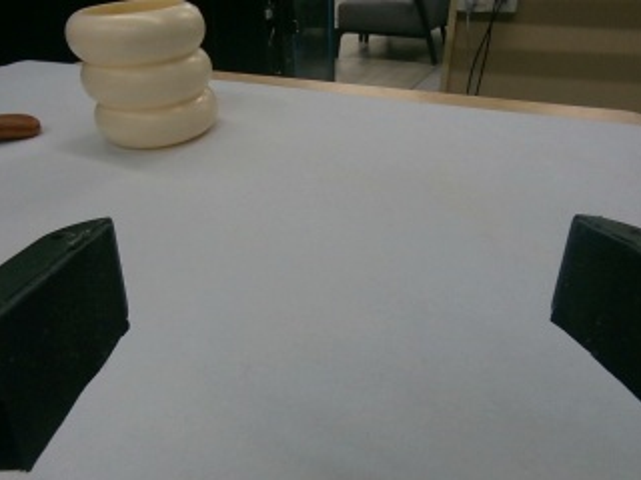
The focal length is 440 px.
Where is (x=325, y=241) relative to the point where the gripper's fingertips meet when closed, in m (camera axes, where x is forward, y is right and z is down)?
(0.129, -0.003, -0.006)

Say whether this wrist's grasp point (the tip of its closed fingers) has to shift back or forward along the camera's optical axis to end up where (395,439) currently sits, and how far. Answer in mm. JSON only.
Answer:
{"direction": "forward", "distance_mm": 34}

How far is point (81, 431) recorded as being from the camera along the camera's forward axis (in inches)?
5.97

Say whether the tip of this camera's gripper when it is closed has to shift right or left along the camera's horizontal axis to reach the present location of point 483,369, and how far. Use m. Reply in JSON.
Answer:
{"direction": "right", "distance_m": 0.057}

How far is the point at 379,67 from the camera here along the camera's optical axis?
3.295 m

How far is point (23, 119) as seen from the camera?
14.86 inches

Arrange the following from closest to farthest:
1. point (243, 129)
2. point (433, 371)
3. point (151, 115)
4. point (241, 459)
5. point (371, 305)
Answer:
point (241, 459), point (433, 371), point (371, 305), point (151, 115), point (243, 129)

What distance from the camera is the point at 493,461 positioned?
0.139 meters

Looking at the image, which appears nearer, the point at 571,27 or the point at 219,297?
the point at 219,297

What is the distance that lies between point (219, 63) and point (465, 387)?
1.566 metres

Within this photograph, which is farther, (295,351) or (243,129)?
(243,129)

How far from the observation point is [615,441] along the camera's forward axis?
0.467ft

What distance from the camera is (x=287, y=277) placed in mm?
217

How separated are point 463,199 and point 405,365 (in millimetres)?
135

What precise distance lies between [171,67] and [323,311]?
23.5 centimetres

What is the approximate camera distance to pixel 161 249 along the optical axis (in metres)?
0.240

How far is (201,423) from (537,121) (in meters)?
0.353

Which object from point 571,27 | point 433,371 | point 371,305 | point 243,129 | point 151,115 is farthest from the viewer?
point 571,27

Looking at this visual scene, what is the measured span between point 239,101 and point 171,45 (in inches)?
5.38

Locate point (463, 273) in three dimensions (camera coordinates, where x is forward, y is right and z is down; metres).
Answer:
(0.213, 0.069, 0.016)

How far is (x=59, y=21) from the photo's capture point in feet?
2.945

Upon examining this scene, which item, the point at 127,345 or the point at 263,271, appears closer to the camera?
the point at 127,345

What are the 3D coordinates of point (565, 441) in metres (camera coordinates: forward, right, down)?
(0.143, 0.080, 0.065)

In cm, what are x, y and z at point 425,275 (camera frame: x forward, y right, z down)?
(21.3, 5.1, 1.7)

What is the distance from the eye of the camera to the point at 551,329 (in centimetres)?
18.1

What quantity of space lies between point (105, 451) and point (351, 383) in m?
0.089

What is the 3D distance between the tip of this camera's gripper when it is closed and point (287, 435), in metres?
0.072
